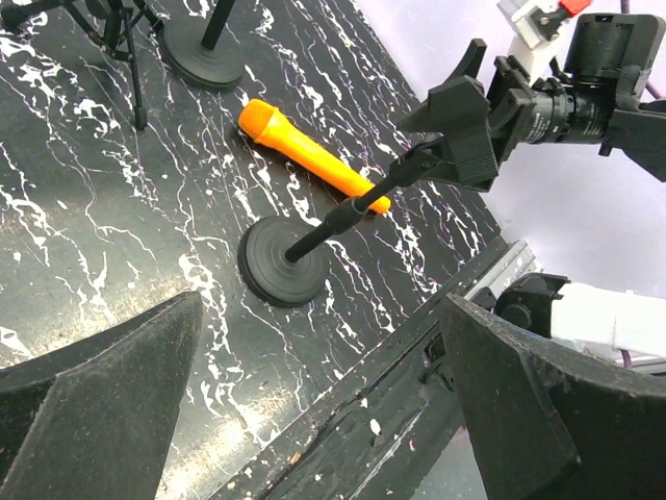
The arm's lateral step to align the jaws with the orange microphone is 74 mm to the left.
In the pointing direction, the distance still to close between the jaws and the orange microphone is 349 mm.
